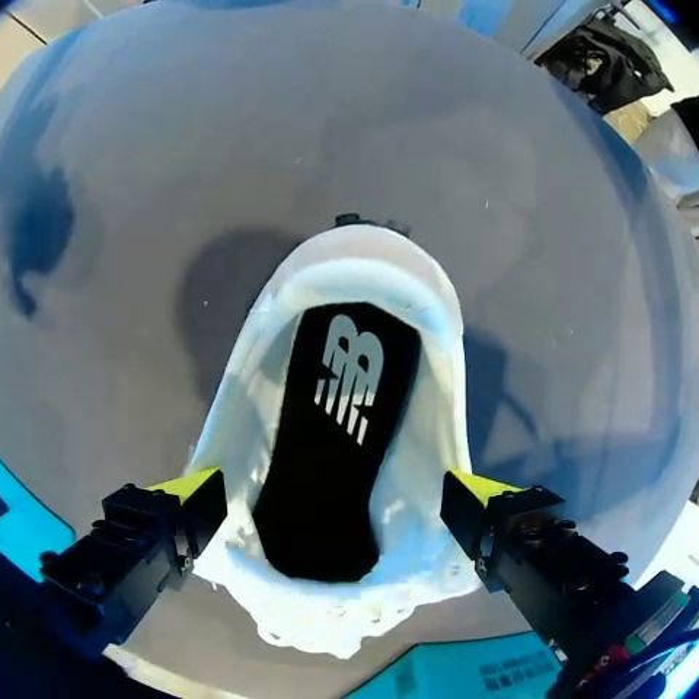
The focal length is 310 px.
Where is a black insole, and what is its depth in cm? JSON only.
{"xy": [356, 353], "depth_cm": 14.3}
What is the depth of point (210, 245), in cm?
17.7
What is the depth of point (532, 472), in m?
0.202
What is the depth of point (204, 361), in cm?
18.5
